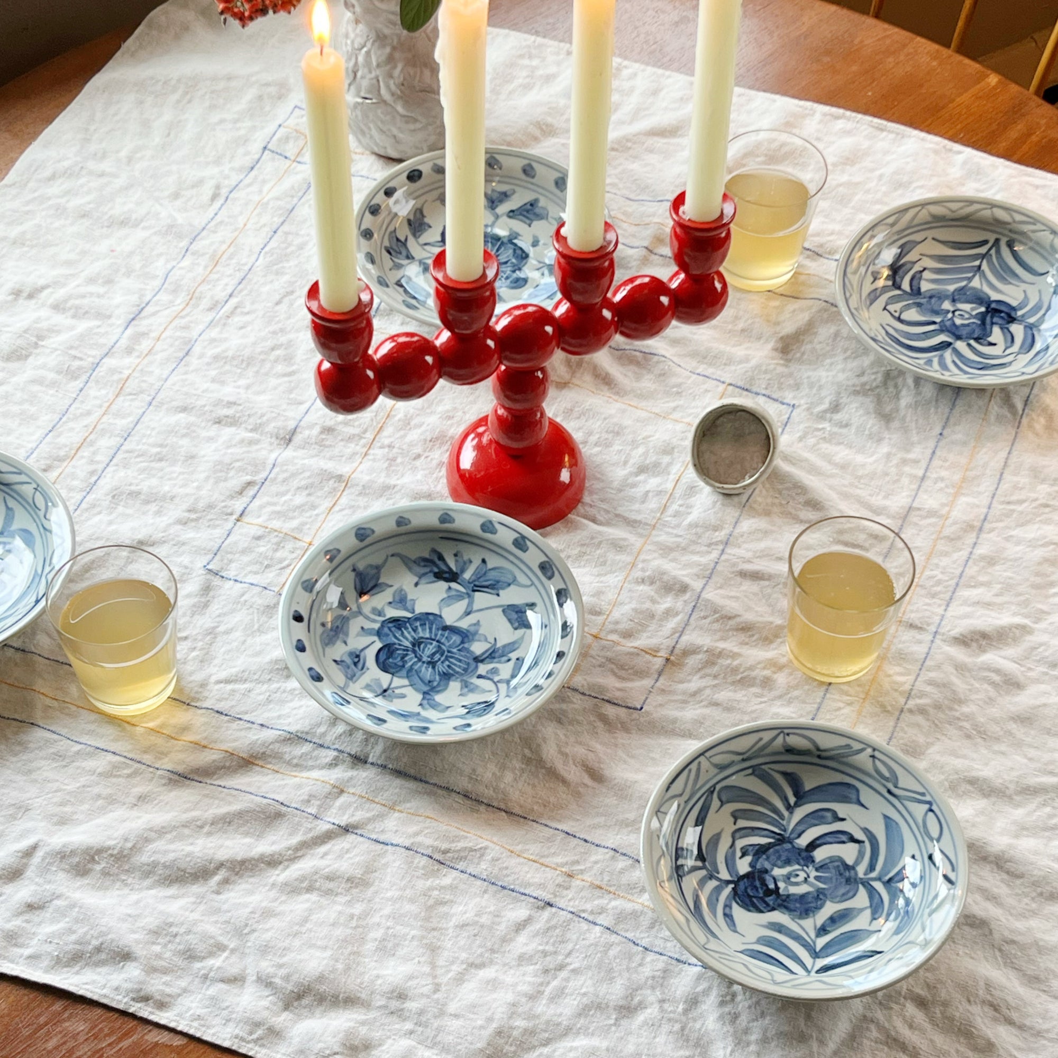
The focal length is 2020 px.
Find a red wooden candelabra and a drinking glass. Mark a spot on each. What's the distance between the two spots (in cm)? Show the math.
Red wooden candelabra: at (520, 356), depth ≈ 115.0 cm
Drinking glass: at (843, 594), depth ≈ 119.7 cm
Offset in the image plane ≈ 23.5 cm
Depth offset = 119.7 - 115.0 = 4.7 cm
Total distance = √(offset in the image plane² + depth offset²) = √(23.5² + 4.7²) = 24.0 cm
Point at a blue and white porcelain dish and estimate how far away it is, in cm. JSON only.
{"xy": [803, 861], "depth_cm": 110.0}
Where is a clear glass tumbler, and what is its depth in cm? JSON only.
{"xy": [118, 625], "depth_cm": 118.0}
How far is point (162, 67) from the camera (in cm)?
154.8
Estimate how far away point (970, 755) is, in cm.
116.0
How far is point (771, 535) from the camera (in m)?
1.258
